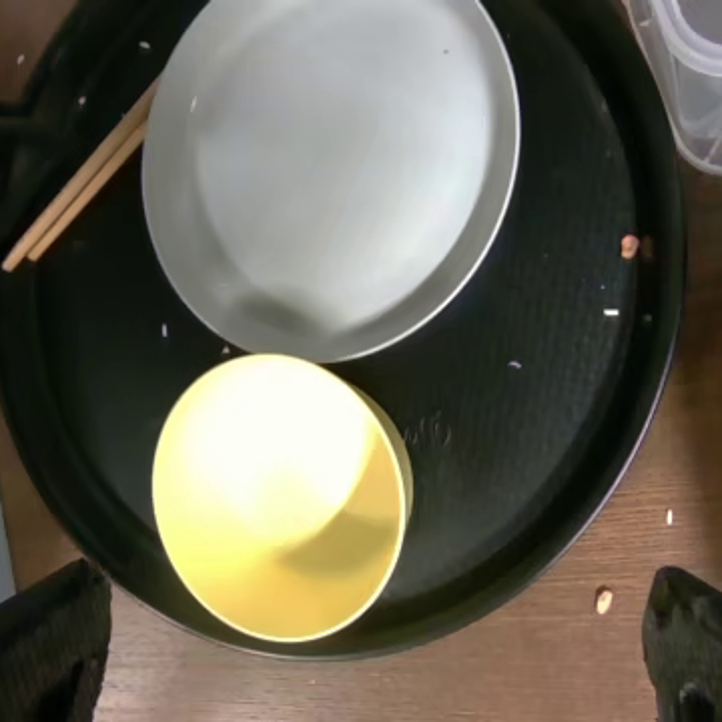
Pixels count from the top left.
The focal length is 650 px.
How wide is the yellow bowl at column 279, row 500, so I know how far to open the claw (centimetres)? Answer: roughly 11.8 centimeters
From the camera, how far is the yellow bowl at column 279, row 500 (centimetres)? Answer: roughly 31.2 centimeters
